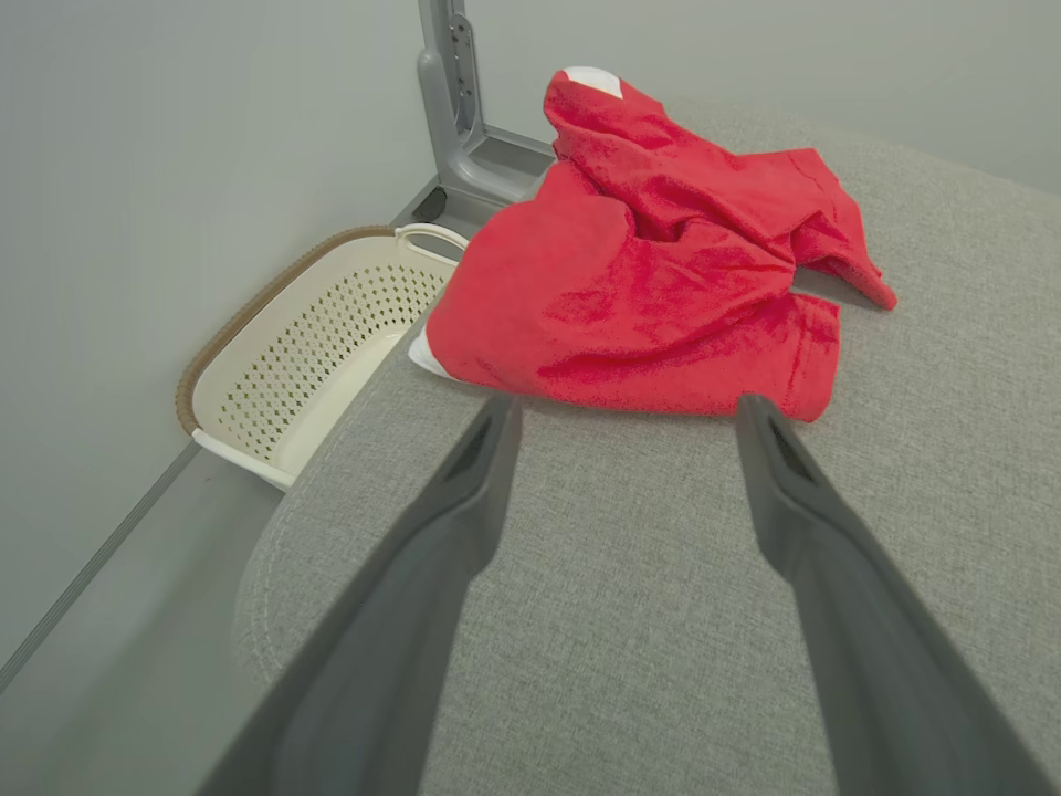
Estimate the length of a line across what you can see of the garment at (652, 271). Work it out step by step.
Physical size ≈ 17.7 cm
Edge pixels: (498, 213), (837, 341)
Size in pixels = sqrt((837 - 498)^2 + (341 - 213)^2) = 362 px
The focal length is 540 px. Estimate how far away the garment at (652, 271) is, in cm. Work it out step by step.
Depth = focal length * physical size / size in pixels = 540 * 17.7 / 362 = 26.4 cm
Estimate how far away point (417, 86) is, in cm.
68.5
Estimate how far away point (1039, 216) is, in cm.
36.3
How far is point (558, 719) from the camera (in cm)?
18.9
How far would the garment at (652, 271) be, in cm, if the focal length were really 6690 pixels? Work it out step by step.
Depth = focal length * physical size / size in pixels = 6690 * 17.7 / 362 = 327.1 cm
